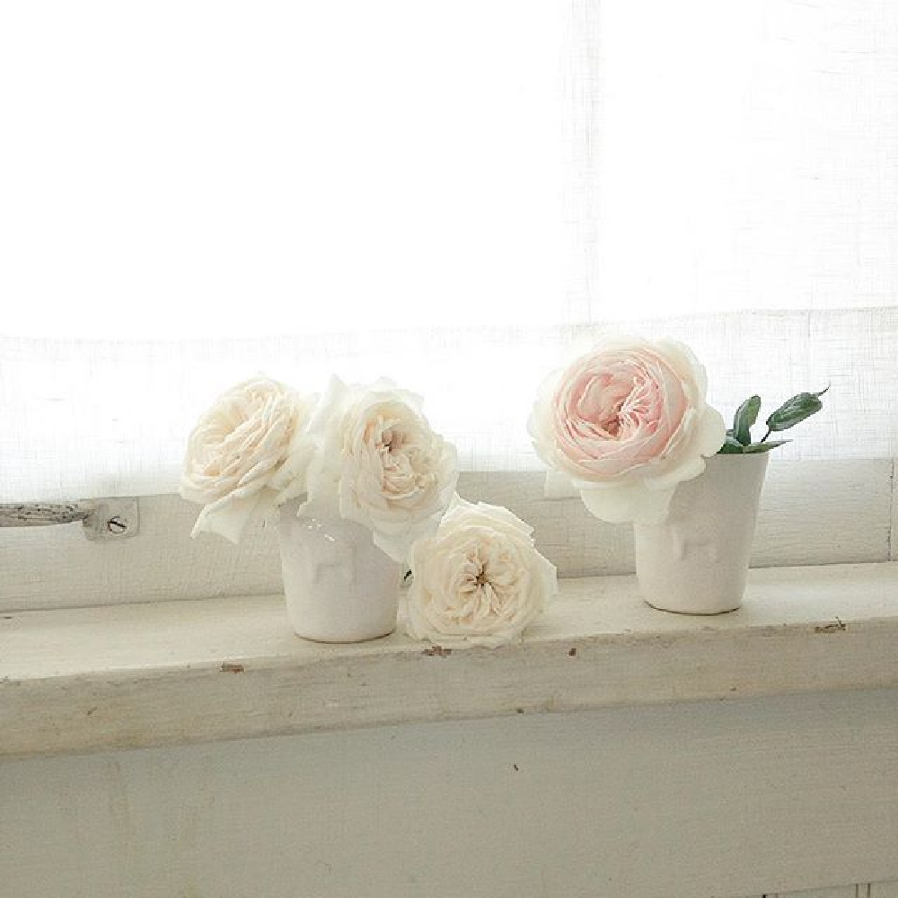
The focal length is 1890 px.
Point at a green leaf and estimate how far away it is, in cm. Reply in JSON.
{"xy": [795, 410], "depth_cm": 101.5}
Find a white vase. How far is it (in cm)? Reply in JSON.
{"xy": [702, 539], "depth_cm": 101.4}
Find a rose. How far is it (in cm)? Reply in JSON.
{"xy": [627, 427], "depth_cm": 97.1}
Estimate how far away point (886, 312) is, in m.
1.100
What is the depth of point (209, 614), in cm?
103.8
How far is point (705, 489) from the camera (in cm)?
100.7
